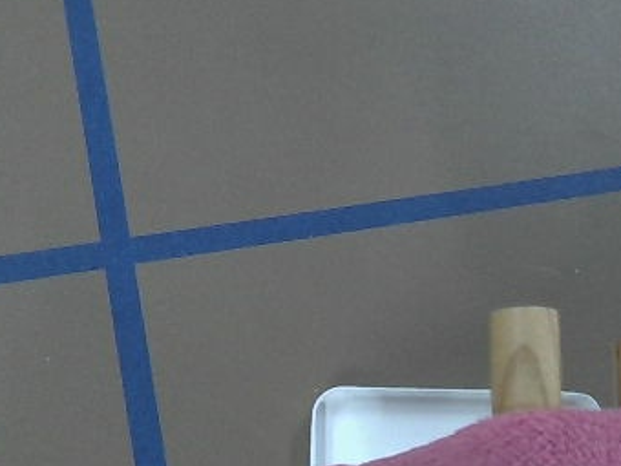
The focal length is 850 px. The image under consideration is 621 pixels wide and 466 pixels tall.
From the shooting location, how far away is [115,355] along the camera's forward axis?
303 mm

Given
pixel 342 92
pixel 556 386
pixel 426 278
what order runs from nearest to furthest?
pixel 556 386 → pixel 426 278 → pixel 342 92

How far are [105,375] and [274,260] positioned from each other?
0.235 ft

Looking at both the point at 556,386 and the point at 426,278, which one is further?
the point at 426,278

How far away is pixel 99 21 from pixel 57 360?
0.13 m

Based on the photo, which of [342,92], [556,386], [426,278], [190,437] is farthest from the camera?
[342,92]

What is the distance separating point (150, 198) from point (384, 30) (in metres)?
0.12

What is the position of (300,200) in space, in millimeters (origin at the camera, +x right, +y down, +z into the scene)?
(-4, -12, 326)

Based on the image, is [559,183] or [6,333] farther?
[559,183]

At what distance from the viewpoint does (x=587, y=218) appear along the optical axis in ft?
1.09

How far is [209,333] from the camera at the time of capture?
12.09 inches

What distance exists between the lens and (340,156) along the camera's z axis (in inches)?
13.08

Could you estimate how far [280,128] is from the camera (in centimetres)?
33.4

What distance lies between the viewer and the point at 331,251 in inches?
12.59

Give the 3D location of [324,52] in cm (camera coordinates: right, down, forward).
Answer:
(0.6, -7.1, 34.6)

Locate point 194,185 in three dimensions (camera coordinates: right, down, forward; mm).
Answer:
(-42, -17, 324)

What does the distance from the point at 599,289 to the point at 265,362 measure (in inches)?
5.21

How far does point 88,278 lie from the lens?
1.019 ft

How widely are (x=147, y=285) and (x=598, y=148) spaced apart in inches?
7.31

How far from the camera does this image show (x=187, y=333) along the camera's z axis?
307 millimetres

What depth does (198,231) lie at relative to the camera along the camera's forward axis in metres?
0.32
